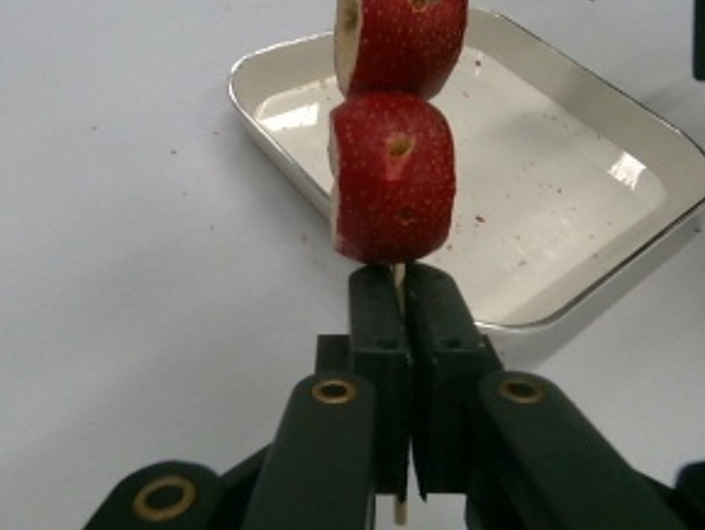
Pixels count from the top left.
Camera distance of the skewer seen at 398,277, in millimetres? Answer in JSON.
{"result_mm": 89}

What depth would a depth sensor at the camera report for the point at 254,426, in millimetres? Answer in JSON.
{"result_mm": 136}

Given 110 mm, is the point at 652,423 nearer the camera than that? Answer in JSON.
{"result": false}

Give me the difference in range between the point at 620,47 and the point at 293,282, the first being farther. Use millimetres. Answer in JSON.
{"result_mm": 137}

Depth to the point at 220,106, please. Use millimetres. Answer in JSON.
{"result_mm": 215}

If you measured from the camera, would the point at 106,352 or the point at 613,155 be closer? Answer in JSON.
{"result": "point at 106,352"}

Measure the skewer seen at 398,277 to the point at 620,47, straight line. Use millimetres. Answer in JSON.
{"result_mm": 286}

